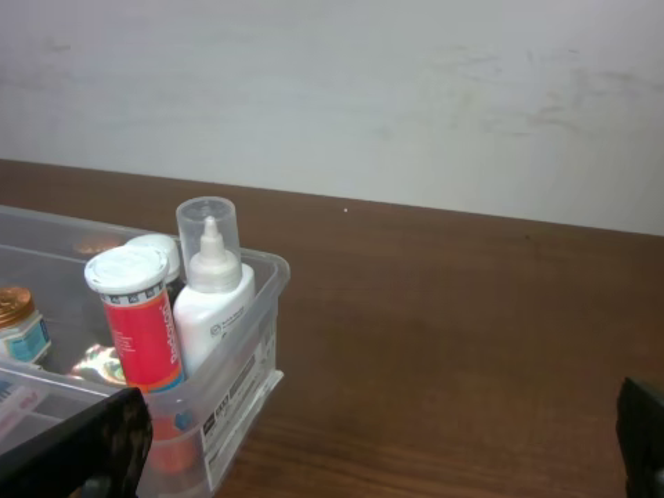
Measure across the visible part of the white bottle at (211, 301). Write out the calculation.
True size ≈ 7.3 cm
Edges: (185, 371), (231, 253)
Size in the image = √((231 − 185)² + (371 − 253)²) = 127 px
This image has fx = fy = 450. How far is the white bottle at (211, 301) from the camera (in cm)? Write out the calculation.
Depth = focal length × true size / size in the image = 450 × 7.3 / 127 = 25.9 cm
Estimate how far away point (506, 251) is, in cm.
52.7
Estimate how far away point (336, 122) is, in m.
0.602
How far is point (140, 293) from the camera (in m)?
0.203
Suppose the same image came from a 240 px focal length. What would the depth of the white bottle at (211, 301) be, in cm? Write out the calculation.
Depth = focal length × true size / size in the image = 240 × 7.3 / 127 = 13.8 cm
